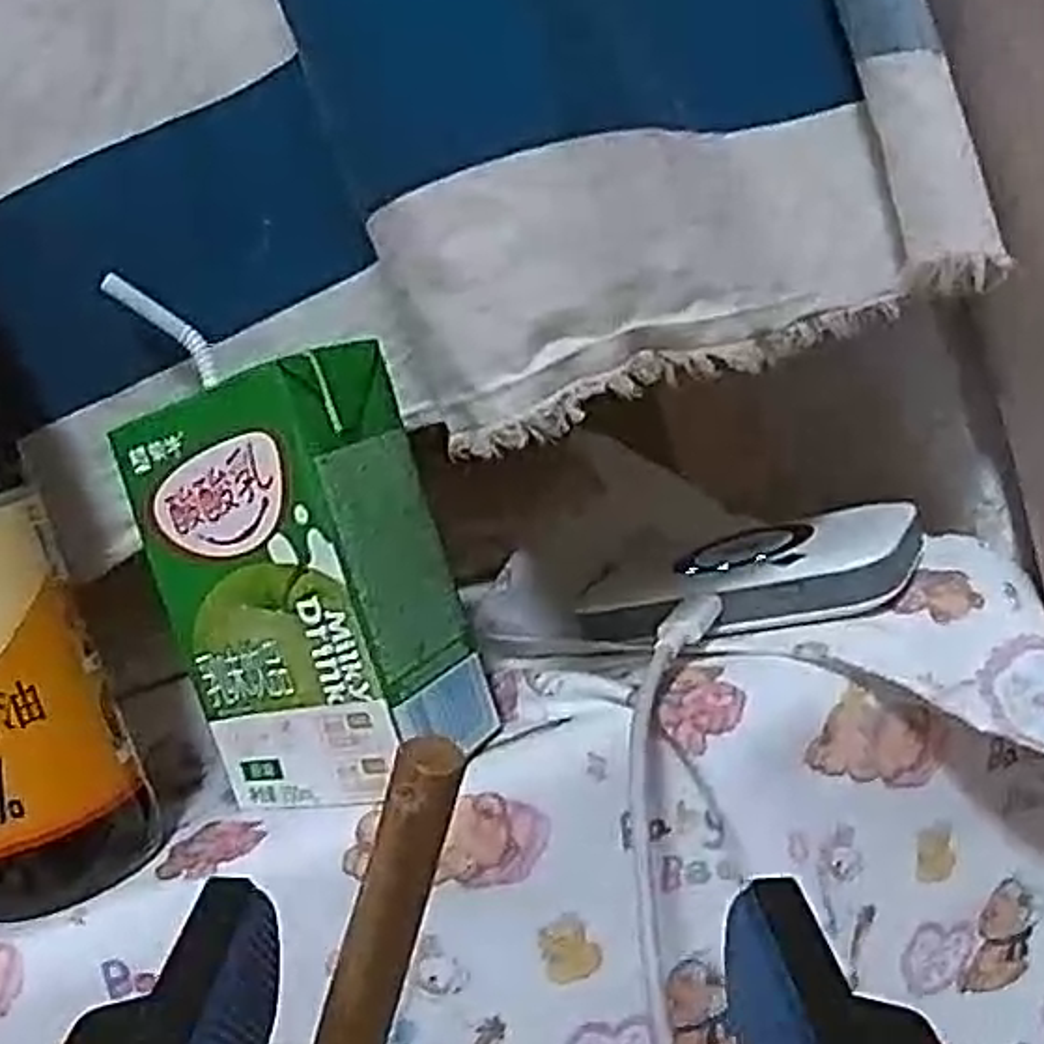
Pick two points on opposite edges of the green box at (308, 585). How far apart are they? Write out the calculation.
Physical size ≈ 7.3 cm
Endpoints: (173, 629), (440, 543)
Size in the image = √((440 − 173)² + (629 − 543)²) = 281 px
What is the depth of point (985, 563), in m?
0.310
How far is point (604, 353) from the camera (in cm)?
22.4
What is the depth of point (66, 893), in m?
0.266
